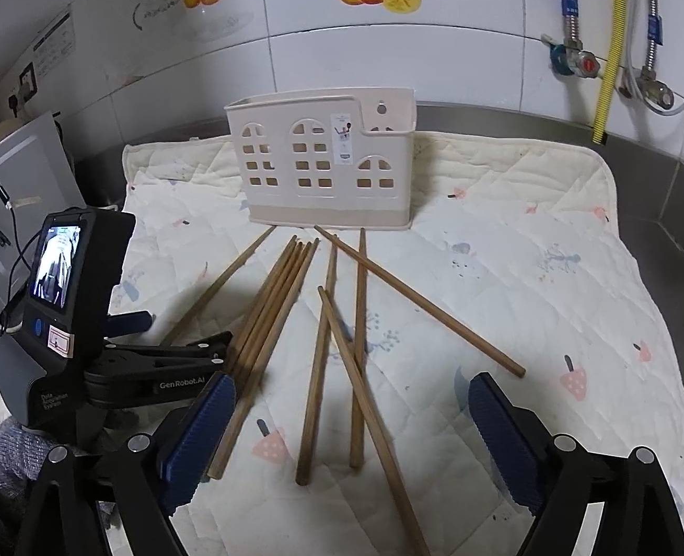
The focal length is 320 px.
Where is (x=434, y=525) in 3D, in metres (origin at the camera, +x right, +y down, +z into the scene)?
(0.048, 0.131, 0.128)

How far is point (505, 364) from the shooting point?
19.7 centimetres

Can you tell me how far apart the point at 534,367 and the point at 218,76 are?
511mm

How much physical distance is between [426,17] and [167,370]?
43.5cm

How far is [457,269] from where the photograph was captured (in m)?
0.279

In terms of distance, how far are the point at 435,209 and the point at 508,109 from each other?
0.567 feet

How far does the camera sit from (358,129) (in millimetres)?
271

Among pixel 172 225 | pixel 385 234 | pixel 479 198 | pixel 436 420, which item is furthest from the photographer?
pixel 172 225

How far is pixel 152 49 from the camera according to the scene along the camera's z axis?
0.345 m

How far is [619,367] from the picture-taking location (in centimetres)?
17.5

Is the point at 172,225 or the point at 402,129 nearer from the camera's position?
the point at 402,129

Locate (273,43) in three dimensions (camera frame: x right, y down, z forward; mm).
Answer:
(-93, -312, 337)

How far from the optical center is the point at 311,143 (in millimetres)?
289

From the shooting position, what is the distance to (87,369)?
11.5 centimetres

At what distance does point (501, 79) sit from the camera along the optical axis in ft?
1.037

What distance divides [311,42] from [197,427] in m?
0.428

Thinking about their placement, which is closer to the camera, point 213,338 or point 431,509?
point 431,509

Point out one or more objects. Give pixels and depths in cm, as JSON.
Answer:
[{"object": "white tiled wall", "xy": [453, 55], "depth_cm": 31.2}, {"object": "steel table", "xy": [530, 123], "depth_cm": 32.4}]
